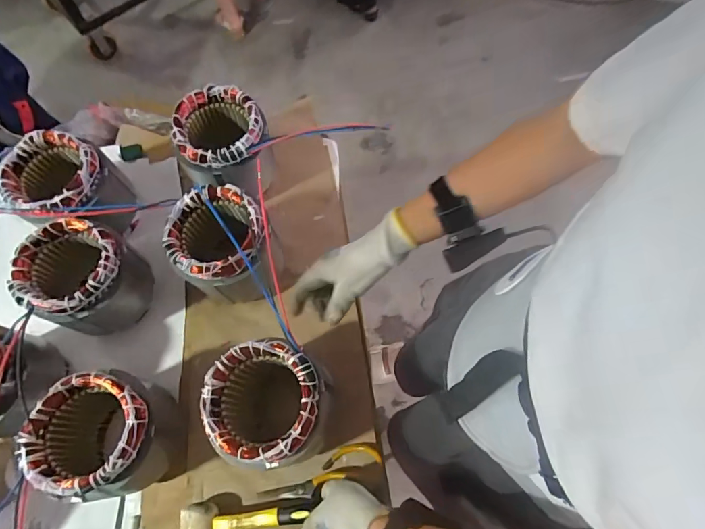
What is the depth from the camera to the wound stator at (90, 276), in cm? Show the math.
Edge pixels: (8, 280), (154, 279)
True size across the line of sight ≈ 22.4 cm
Size in the image = √((154 − 8)² + (280 − 279)²) = 146 px
Focal length ≈ 410 px
Distance from the camera = focal length × true size / size in the image = 410 × 22.4 / 146 = 62.9 cm
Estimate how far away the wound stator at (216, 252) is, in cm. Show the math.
Edge pixels: (227, 184), (227, 302)
True size across the line of sight ≈ 18.0 cm
Size in the image = 302 − 184 = 118 px
Distance from the camera = focal length × true size / size in the image = 410 × 18.0 / 118 = 62.5 cm
